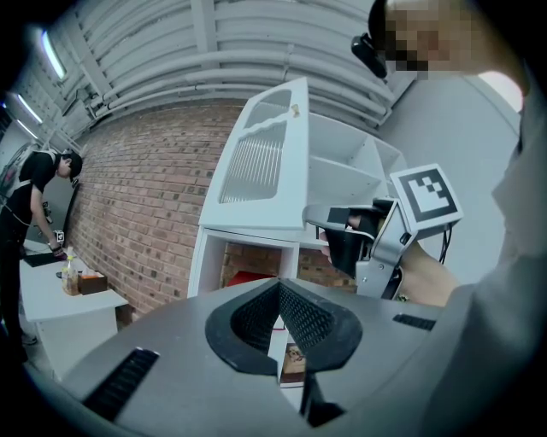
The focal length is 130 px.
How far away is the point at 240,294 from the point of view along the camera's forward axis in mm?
82

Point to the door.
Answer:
[257,158]

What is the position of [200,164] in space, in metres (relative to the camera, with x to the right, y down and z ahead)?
(-0.479, -0.340, 0.727)

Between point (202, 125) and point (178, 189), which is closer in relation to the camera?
point (178, 189)

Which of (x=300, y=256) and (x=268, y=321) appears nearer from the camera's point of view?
(x=268, y=321)

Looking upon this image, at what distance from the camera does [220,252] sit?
464mm

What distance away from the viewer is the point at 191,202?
659 millimetres

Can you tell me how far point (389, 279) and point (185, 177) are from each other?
953mm

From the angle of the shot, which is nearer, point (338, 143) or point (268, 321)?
point (268, 321)

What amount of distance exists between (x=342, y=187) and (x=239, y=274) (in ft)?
2.041

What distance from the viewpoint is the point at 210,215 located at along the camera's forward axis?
34.0 cm

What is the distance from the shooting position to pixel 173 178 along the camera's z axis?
68.2 centimetres

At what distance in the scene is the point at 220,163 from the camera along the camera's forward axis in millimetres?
386

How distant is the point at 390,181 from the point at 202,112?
4.853 ft

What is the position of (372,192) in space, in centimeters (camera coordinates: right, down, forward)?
(48.0, -12.2, 54.5)

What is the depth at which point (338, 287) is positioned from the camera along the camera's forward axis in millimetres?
630

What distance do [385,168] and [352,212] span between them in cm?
96.2

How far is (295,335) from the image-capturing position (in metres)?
0.080
